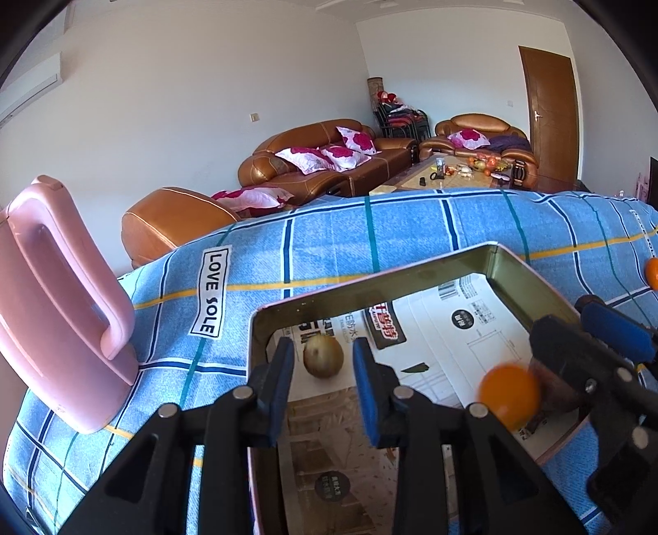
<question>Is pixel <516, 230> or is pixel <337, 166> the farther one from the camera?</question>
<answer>pixel <337, 166></answer>
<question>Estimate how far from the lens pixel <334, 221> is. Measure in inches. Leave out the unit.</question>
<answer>9.2</answer>
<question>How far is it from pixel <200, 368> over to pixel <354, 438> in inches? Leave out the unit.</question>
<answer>5.3</answer>
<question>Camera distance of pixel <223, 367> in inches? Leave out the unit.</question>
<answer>7.3</answer>
